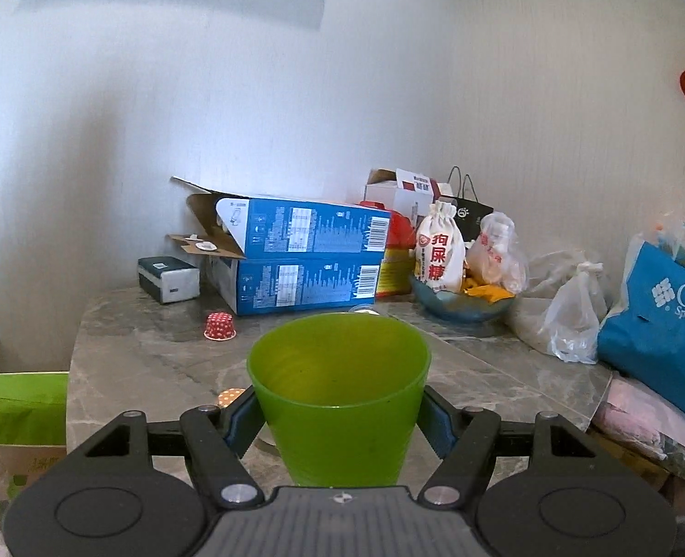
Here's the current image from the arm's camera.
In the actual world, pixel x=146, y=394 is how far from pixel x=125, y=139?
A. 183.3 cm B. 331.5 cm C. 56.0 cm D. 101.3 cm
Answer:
C
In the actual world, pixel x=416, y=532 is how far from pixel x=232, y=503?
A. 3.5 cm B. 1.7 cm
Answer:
A
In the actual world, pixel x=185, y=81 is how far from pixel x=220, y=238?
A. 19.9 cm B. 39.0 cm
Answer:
B
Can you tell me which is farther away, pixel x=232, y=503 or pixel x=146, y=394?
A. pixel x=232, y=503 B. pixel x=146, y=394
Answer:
B
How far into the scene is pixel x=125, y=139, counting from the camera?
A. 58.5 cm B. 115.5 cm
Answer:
A
